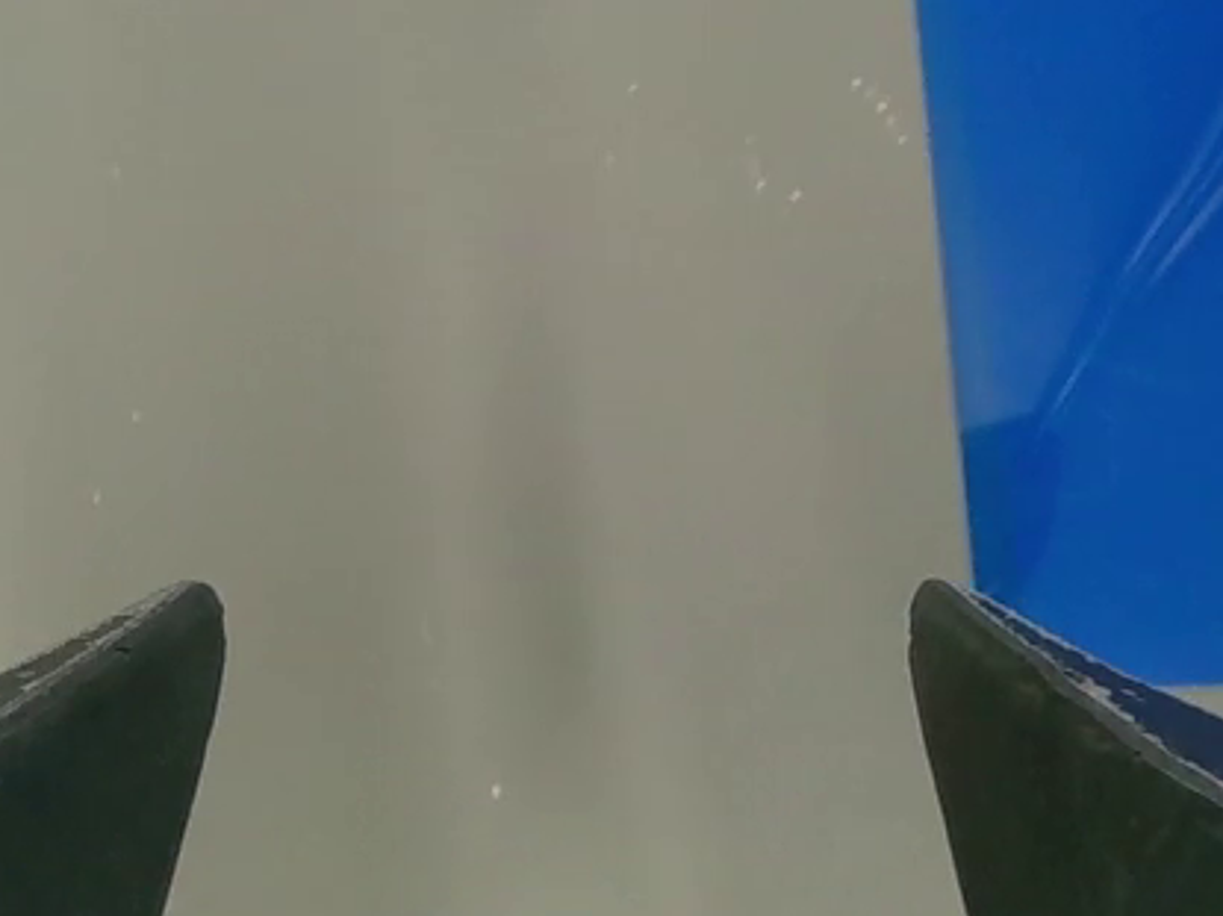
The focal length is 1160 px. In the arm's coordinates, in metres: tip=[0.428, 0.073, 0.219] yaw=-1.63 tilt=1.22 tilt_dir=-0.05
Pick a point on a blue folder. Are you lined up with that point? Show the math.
Blue folder: pixel (1212, 201)
Where the gripper would land if it went straight down: (586, 748)
Offset right in the image ≈ 0.209 m
Offset up in the image ≈ 0.176 m
Image right, in the arm's axes = (cos(yaw), sin(yaw)) = (cos(-1.63), sin(-1.63)) = (-0.059, -0.998)
Image up, in the arm's axes = (-sin(yaw), cos(yaw)) = (0.998, -0.059)
Move = offset right · image right + offset up · image up = 0.209 · (-0.059, -0.998) + 0.176 · (0.998, -0.059) = (0.163, -0.219) m
New position = tip + move = (0.428, 0.073) + (0.163, -0.219) = (0.591, -0.146) m
Distance to move = √(0.163² + (-0.219)²) = 0.273 m
Lined up (within 0.02 m)? 0.273 ≥ 0.02, so no
